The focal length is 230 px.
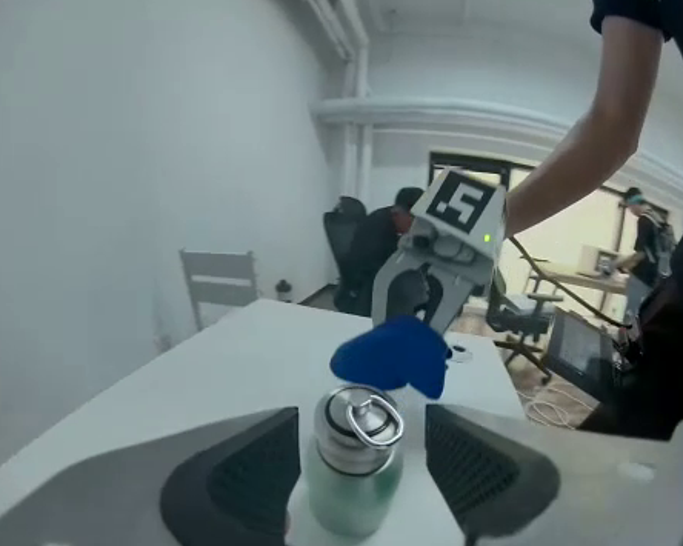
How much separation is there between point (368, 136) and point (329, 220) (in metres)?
1.284

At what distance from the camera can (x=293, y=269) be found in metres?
1.999

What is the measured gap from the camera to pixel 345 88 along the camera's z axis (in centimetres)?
187.7

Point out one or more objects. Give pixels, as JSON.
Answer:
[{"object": "bottle", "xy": [353, 440]}]

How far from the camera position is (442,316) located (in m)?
0.201

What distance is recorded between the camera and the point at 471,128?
1839mm

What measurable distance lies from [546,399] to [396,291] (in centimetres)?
176.1

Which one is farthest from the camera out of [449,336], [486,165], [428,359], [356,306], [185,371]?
[486,165]

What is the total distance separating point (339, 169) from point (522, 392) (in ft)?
8.338

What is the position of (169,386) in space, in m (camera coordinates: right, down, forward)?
(-0.258, 0.162, 0.282)

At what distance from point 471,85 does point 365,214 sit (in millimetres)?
1662

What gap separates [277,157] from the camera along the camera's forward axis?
62.22 inches

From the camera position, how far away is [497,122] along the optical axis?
1559 millimetres

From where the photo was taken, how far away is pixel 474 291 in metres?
0.202

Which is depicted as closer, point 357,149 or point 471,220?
point 471,220

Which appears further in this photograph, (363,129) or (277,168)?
(363,129)

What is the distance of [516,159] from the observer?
6.193 feet

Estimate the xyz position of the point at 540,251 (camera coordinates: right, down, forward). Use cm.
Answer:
(212.3, -27.2, 199.5)
